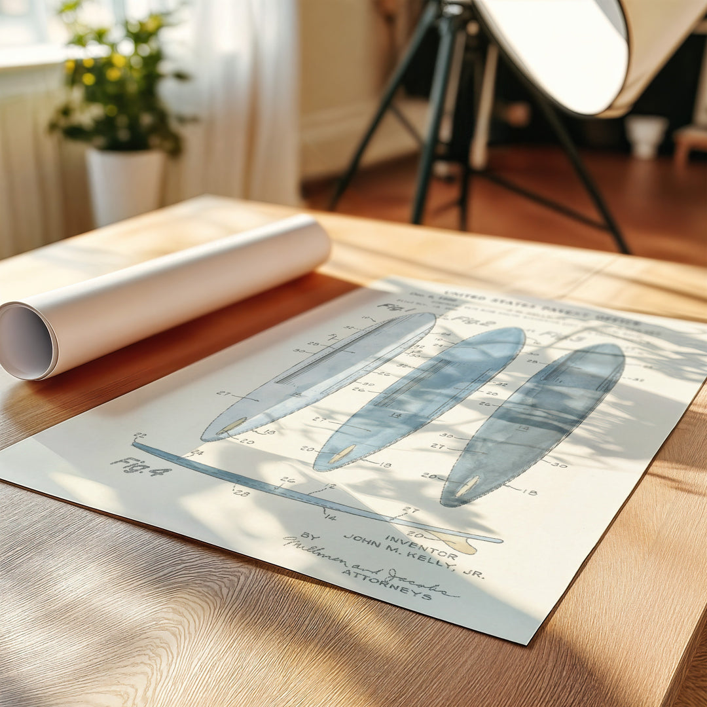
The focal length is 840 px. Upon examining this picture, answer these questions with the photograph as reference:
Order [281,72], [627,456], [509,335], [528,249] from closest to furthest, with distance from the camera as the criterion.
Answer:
[627,456] → [509,335] → [528,249] → [281,72]

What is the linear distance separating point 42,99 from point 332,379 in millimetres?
1876

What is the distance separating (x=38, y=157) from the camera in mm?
2285

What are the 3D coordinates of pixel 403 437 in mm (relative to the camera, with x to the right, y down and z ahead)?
(37, 62, 620)

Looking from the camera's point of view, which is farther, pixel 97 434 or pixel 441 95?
pixel 441 95

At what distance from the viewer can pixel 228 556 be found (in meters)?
0.49

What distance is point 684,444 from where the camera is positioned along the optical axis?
625 mm

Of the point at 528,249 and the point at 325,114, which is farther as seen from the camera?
the point at 325,114

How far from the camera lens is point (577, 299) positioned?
0.94m

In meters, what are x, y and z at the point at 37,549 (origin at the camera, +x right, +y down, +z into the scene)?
(-0.19, 0.12, 0.50)

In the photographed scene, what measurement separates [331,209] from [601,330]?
0.94 meters

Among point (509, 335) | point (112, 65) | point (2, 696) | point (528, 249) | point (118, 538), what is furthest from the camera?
point (112, 65)

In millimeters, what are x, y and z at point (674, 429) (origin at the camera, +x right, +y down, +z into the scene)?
(248, 59, 646)

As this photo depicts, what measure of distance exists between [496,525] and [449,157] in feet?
6.49

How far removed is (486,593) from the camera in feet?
1.50

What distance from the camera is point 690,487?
57cm

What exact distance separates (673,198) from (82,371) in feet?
10.1

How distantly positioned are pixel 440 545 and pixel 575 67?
512 mm

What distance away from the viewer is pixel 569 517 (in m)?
0.53

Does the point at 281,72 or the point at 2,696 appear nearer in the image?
the point at 2,696

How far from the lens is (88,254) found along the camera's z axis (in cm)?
103

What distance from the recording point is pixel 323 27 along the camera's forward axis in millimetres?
3324

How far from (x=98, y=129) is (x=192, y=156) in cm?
44
